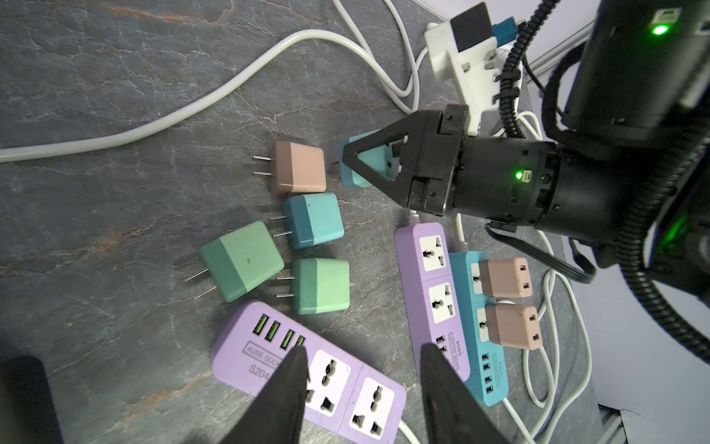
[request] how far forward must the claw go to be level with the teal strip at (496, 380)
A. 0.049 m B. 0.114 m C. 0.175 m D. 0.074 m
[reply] B
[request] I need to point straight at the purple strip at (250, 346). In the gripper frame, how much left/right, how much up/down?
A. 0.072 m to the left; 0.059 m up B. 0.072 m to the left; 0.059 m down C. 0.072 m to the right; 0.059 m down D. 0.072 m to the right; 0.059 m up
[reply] B
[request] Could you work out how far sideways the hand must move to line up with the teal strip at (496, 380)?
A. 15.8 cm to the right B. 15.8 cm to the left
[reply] A
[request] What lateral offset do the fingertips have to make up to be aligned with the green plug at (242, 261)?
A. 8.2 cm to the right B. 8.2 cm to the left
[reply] B
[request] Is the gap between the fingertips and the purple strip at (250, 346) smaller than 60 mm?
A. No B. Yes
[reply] A
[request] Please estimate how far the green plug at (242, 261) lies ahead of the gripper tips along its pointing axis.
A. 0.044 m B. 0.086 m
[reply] B
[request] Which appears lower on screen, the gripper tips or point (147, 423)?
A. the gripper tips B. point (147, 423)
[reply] B
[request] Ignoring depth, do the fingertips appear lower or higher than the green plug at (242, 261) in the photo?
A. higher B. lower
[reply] B
